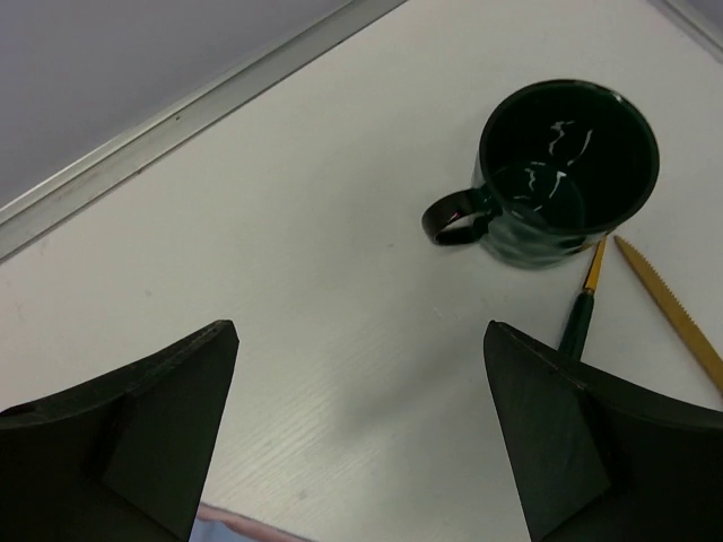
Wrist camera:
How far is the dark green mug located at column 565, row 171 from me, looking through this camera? 285mm
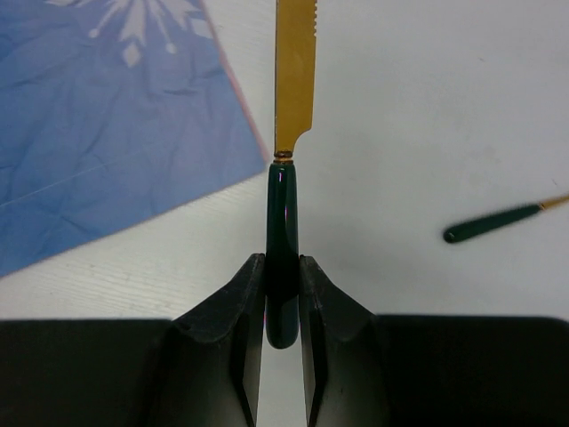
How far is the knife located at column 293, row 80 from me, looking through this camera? 128mm
